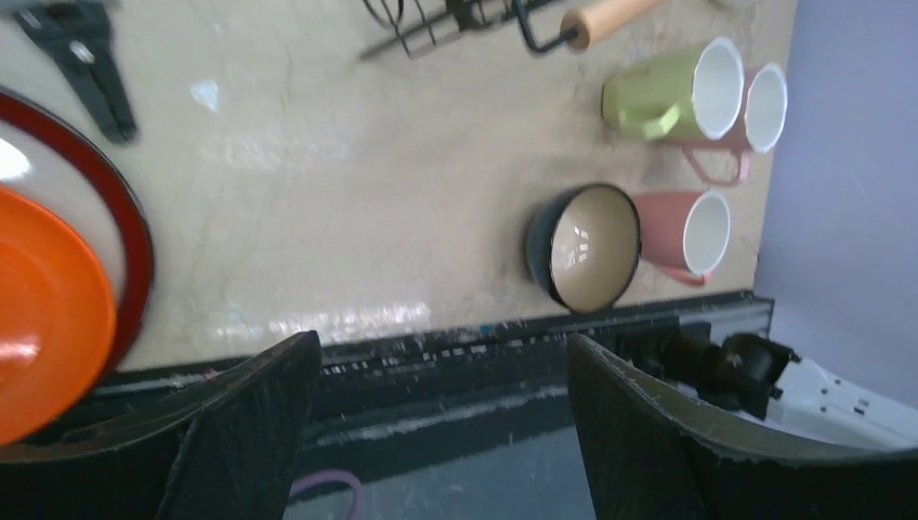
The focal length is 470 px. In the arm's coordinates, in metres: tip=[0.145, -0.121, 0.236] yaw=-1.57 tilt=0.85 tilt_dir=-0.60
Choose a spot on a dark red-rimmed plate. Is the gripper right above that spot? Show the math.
Dark red-rimmed plate: at (24, 114)
Spot straight below the gripper: (279, 247)
Offset right in the picture ≈ -0.127 m
Offset up in the picture ≈ 0.081 m
Picture right, in the arm's axes = (cos(yaw), sin(yaw)) = (cos(-1.57), sin(-1.57)) = (0.001, -1.000)
Picture up, in the arm's axes = (-sin(yaw), cos(yaw)) = (1.000, 0.001)
Move = offset right × picture right + offset up × picture up = -0.127 × (0.001, -1.000) + 0.081 × (1.000, 0.001) = (0.081, 0.127) m
New position = tip + move = (0.145, -0.121) + (0.081, 0.127) = (0.226, 0.006) m
Distance to move = √(0.081² + 0.127²) = 0.151 m
Lined up (within 0.02 m)? 0.151 ≥ 0.02, so no
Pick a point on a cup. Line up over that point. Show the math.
Cup: at (683, 217)
Spot straight below the gripper: (279, 247)
Offset right in the picture ≈ 0.343 m
Offset up in the picture ≈ 0.019 m
Picture right, in the arm's axes = (cos(yaw), sin(yaw)) = (cos(-1.57), sin(-1.57)) = (0.001, -1.000)
Picture up, in the arm's axes = (-sin(yaw), cos(yaw)) = (1.000, 0.001)
Move = offset right × picture right + offset up × picture up = 0.343 × (0.001, -1.000) + 0.019 × (1.000, 0.001) = (0.019, -0.343) m
New position = tip + move = (0.145, -0.121) + (0.019, -0.343) = (0.164, -0.464) m
Distance to move = √(0.019² + (-0.343)²) = 0.344 m
Already lined up (within 0.02 m)? 0.344 ≥ 0.02, so no
